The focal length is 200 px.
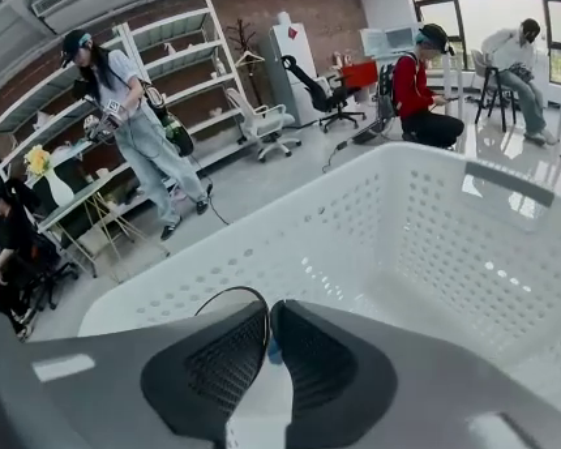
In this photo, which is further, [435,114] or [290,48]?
[290,48]

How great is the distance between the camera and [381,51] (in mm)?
1326

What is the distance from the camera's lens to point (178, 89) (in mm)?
2130

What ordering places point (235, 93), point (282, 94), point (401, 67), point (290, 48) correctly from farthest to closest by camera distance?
point (282, 94) → point (290, 48) → point (235, 93) → point (401, 67)

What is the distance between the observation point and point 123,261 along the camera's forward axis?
4.863 feet

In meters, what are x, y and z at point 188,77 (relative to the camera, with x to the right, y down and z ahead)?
(-1.262, -1.987, 2.123)

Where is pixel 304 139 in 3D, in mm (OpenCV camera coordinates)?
(312, -1088, 2365)

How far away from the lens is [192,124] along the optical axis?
2.439 meters

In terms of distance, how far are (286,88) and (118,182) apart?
267.6cm

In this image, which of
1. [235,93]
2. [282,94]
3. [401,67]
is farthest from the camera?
[282,94]

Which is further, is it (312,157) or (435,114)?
(312,157)

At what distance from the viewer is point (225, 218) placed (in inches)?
61.30

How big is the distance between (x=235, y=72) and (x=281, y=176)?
1452mm

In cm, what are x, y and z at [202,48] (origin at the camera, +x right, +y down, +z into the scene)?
(-87.7, -196.0, 163.9)

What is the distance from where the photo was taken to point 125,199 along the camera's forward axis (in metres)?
2.120

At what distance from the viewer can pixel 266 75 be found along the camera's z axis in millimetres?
2557

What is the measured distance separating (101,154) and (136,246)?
1.501 metres

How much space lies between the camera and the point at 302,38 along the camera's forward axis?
210.1 cm

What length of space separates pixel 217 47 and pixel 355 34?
326.9 cm

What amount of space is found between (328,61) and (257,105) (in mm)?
1930

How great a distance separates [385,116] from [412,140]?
11.93 inches

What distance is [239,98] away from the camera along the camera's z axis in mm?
1725

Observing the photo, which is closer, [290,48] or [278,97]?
[290,48]
